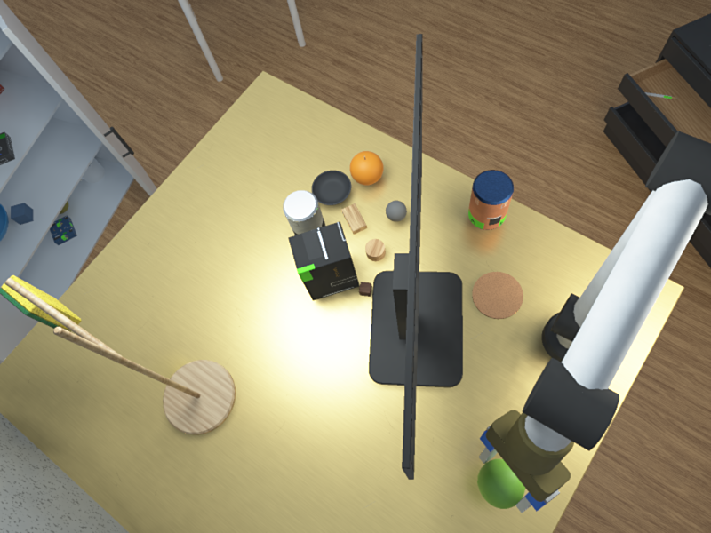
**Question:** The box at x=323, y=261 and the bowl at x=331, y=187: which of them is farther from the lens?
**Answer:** bowl

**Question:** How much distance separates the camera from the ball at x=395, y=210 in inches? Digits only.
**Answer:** 43.1

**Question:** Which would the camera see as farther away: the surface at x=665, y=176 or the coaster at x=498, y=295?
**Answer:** coaster at x=498, y=295

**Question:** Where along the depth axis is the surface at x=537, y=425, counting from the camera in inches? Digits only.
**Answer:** 25.0

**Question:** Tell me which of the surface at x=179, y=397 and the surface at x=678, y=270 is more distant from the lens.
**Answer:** surface at x=678, y=270

